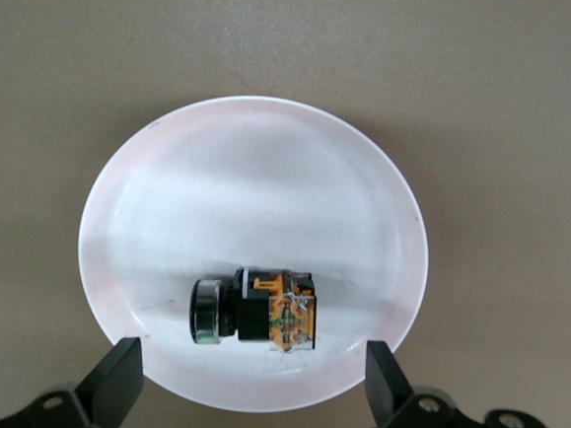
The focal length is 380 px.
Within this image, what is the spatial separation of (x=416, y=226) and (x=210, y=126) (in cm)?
11.6

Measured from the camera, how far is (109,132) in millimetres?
200

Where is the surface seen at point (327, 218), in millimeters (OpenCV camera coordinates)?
(23, 2, 211)

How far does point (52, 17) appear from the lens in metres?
0.182

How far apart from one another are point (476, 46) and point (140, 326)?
23.9 centimetres

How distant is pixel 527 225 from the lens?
215 mm

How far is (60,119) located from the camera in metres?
0.198

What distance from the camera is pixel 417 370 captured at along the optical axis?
0.246 metres

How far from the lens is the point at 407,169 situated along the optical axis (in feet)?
0.674

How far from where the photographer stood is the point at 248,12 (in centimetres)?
18.2

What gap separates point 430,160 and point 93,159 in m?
0.181

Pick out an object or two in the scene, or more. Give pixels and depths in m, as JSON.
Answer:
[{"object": "switch", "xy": [255, 312], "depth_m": 0.198}, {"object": "plate", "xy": [259, 189], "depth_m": 0.206}]

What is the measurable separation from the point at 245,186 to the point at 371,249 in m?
0.079

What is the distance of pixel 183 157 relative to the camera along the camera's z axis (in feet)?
0.649

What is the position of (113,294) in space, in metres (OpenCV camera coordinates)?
(-0.098, 0.046, 0.217)

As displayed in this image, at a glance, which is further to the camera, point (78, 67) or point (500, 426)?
point (78, 67)

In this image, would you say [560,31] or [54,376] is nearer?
[560,31]

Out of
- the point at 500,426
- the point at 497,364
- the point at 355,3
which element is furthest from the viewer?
the point at 497,364
